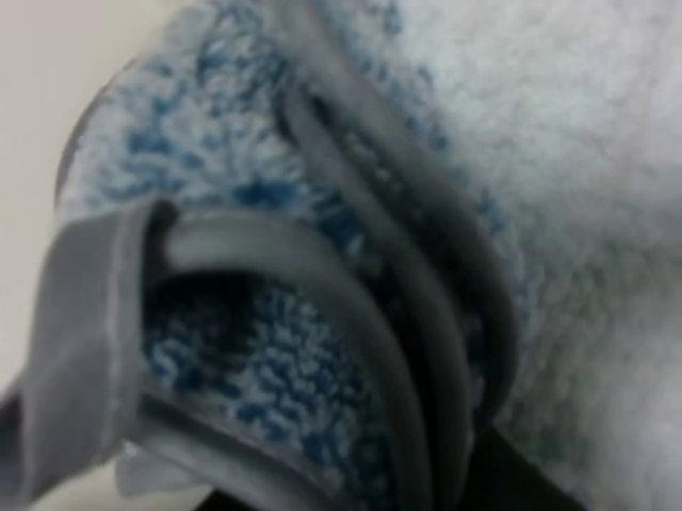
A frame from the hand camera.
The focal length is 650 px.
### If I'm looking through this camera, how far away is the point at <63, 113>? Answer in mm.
approx. 143 mm

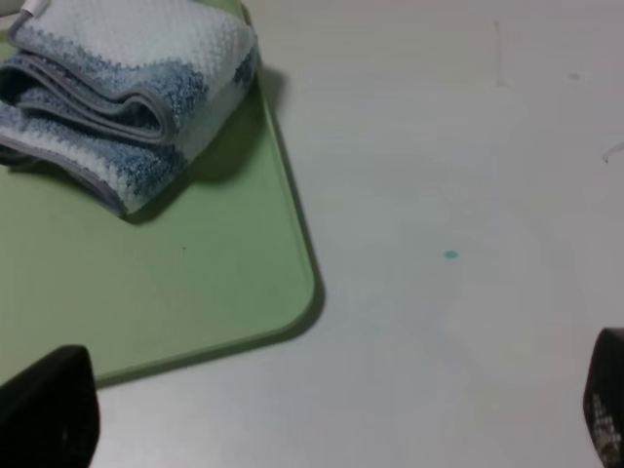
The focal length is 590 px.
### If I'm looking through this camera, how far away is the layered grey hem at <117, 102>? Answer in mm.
approx. 425 mm

